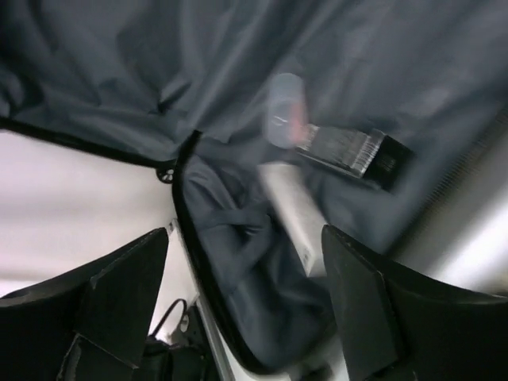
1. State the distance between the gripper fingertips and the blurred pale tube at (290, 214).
21.7 cm
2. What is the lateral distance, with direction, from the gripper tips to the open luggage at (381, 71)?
right: 14.6 cm
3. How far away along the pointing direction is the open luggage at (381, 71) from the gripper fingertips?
24.2 cm
